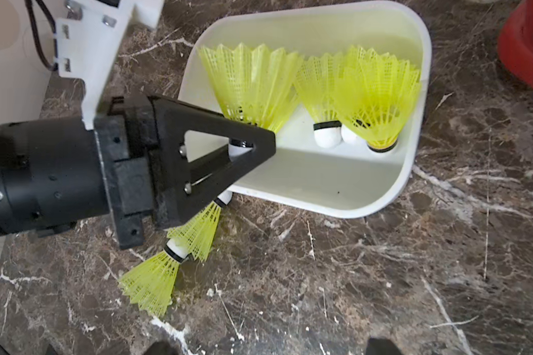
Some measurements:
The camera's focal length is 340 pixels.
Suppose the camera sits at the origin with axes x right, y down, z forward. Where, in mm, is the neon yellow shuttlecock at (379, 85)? (85, -56, 267)
